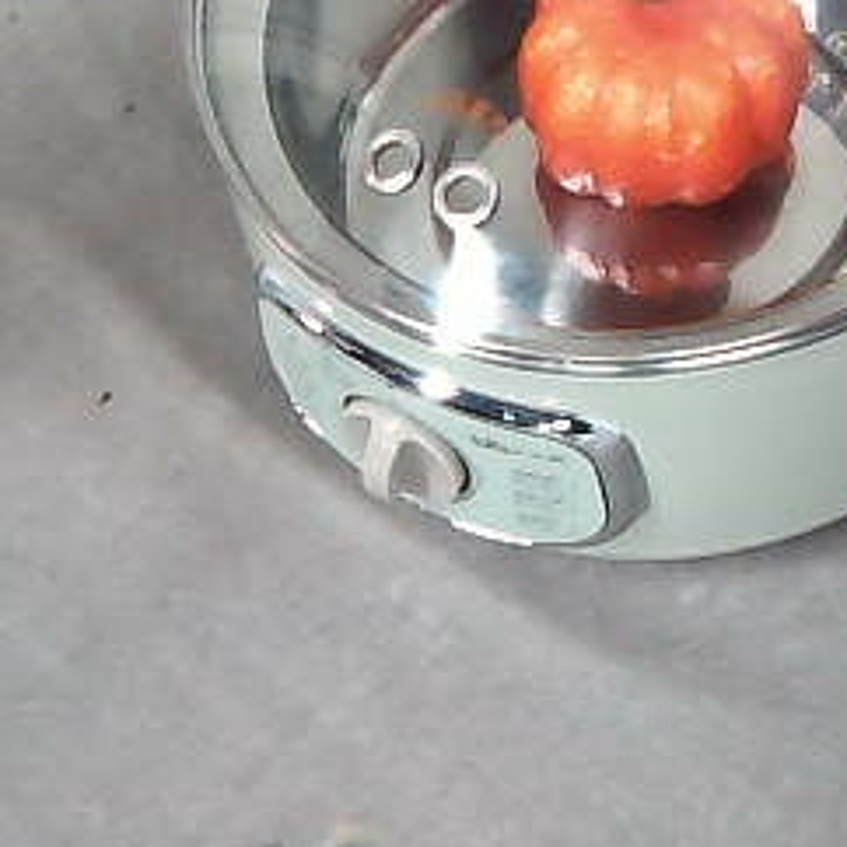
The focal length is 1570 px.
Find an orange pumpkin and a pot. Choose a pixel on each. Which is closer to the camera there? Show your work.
Orange pumpkin: at (666, 89), depth ≈ 43.5 cm
Pot: at (603, 379), depth ≈ 37.3 cm
Compare the depths: 37.3 < 43.5
Closer to the camera: pot
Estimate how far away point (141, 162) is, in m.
0.589
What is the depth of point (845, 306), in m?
0.362
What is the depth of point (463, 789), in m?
0.479
